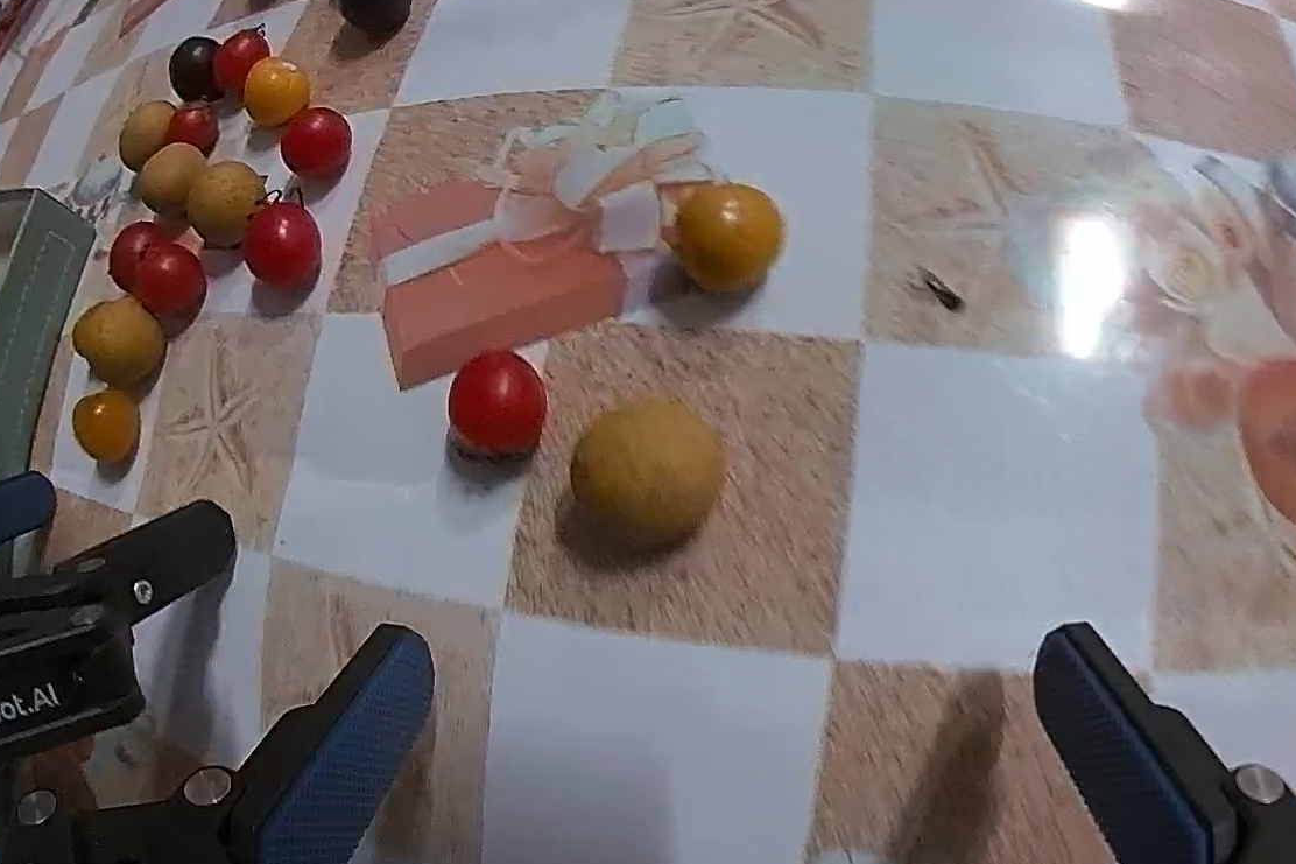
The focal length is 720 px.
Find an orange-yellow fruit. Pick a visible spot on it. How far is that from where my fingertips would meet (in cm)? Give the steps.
Where the fingertips would meet: at (737, 626), depth ≈ 12.9 cm
Orange-yellow fruit: at (727, 237), depth ≈ 13.4 cm
Ahead = object depth - fingertip depth = 13.4 - 12.9 = 0.5 cm
Right of the fingertips ≈ -0.2 cm
Down from the fingertips ≈ -7.3 cm
Distance = √(ahead² + right² + down²) = √(0.5² + (-0.2)² + (-7.3)²) = 7.3 cm
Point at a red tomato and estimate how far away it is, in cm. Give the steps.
Location: (497, 399)
Opposite edges: (497, 350), (497, 464)
Size in the image = 464 - 350 = 114 px
Physical size ≈ 2.3 cm
Depth = focal length × physical size / size in the image = 720 × 2.3 / 114 = 14.5 cm
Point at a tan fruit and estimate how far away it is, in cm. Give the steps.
Location: (646, 472)
Opposite edges: (596, 419), (700, 523)
Size in the image = √((700 - 596)² + (523 - 419)²) = 147 px
Physical size ≈ 2.6 cm
Depth = focal length × physical size / size in the image = 720 × 2.6 / 147 = 12.7 cm
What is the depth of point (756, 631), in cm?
13.4
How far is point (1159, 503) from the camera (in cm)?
13.0
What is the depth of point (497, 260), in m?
0.158
